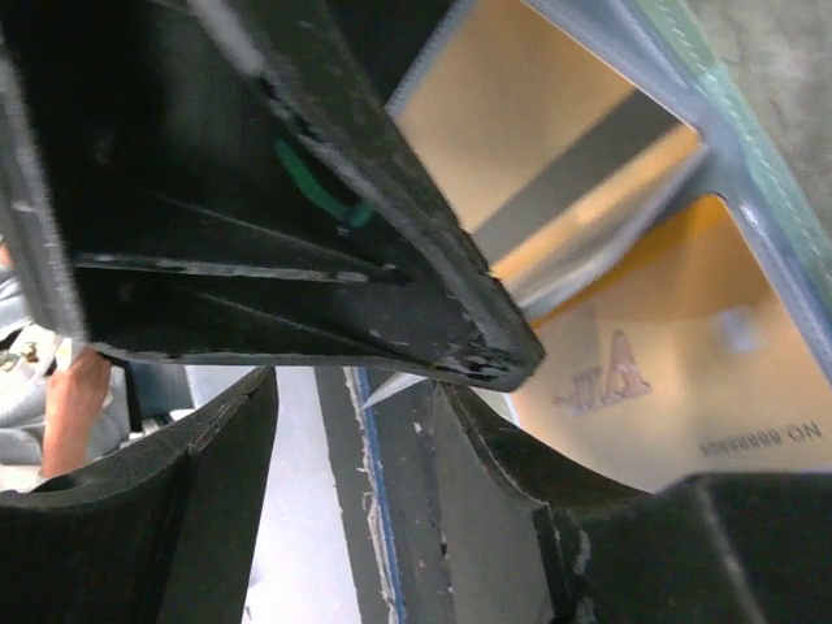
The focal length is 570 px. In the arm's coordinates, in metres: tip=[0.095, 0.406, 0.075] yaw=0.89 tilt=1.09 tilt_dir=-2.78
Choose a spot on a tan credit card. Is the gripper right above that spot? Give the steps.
Tan credit card: at (679, 389)
Going straight down, the gripper lands at: (522, 329)
Error right in the image ≈ 0.050 m
Error up in the image ≈ 0.003 m
Image right, in the arm's axes = (cos(yaw), sin(yaw)) = (cos(0.89), sin(0.89)) = (0.629, 0.777)
Image up, in the arm's axes = (-sin(yaw), cos(yaw)) = (-0.777, 0.629)
Move = error right × image right + error up × image up = 0.050 × (0.629, 0.777) + 0.003 × (-0.777, 0.629) = (0.029, 0.041) m
New position = tip + move = (0.095, 0.406) + (0.029, 0.041) = (0.124, 0.447) m
Distance to move = √(0.029² + 0.041²) = 0.050 m
Lined up (within 0.02 m)? 0.050 ≥ 0.02, so no
